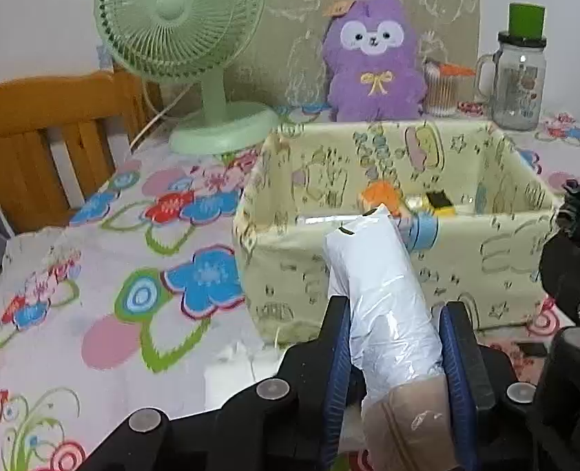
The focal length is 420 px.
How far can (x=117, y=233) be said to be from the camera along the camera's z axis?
1.434ft

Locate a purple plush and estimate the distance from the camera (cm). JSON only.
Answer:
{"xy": [373, 58], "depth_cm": 53.8}

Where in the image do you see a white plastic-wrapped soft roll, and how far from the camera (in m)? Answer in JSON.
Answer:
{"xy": [382, 306], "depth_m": 0.111}

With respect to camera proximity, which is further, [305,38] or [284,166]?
[305,38]

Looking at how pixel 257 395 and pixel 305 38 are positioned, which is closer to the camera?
pixel 257 395

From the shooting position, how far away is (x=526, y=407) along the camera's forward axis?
0.209 feet

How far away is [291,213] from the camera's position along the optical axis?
369mm

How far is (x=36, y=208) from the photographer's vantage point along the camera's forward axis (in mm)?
877

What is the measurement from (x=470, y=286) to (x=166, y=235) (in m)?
0.30

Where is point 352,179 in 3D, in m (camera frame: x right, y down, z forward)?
(0.054, -0.049, 0.365)

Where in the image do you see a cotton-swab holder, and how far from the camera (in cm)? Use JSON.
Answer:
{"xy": [444, 89], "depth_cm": 57.6}

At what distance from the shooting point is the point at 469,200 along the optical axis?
1.186ft

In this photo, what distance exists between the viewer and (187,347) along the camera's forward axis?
30.0 cm

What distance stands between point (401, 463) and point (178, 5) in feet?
1.56

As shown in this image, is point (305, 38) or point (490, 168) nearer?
point (490, 168)

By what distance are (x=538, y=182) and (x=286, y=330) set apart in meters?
0.19

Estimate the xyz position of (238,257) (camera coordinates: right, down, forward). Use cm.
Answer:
(-3.0, 1.3, 24.4)

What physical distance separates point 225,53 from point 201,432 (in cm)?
48.6

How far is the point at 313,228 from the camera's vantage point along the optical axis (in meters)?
0.23

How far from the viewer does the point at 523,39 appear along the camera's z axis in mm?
463

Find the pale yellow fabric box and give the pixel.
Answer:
[320, 271]

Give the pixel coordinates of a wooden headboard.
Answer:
(10, 133)
